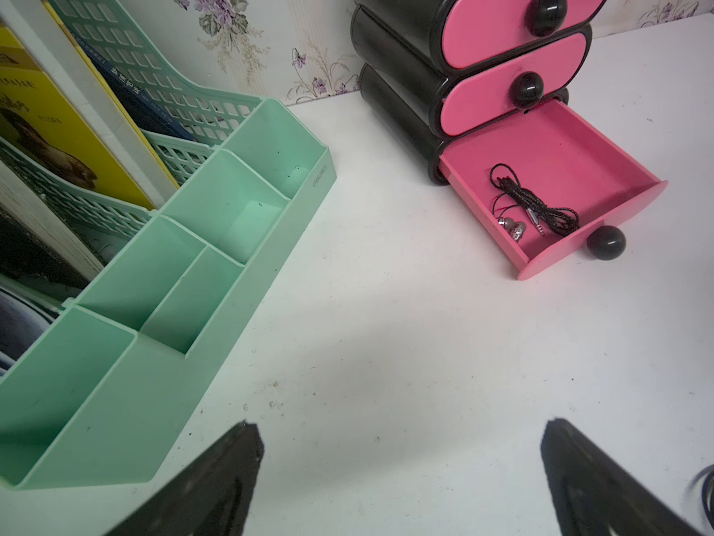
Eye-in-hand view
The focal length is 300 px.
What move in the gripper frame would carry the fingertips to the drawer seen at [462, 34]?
0.046 m to the right; 0.131 m up; 0.217 m forward

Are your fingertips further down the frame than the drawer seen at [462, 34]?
yes

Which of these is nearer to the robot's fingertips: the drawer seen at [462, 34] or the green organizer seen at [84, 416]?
green organizer

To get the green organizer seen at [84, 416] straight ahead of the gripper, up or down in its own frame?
down

